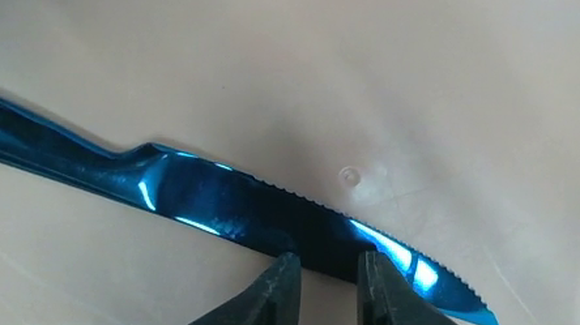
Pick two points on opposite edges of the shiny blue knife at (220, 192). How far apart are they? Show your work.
Actual size ≈ 1.9 cm
Edges: (207, 231), (229, 167)
Apparent size = sqrt((229 - 207)^2 + (231 - 167)^2) = 68 px
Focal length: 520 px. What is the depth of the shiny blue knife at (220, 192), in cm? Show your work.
Depth = focal length * actual size / apparent size = 520 * 1.9 / 68 = 14.5 cm
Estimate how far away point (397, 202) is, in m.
0.153
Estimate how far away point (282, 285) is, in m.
0.114
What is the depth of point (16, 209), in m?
0.140
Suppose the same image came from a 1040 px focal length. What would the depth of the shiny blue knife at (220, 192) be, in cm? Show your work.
Depth = focal length * actual size / apparent size = 1040 * 1.9 / 68 = 29.1 cm
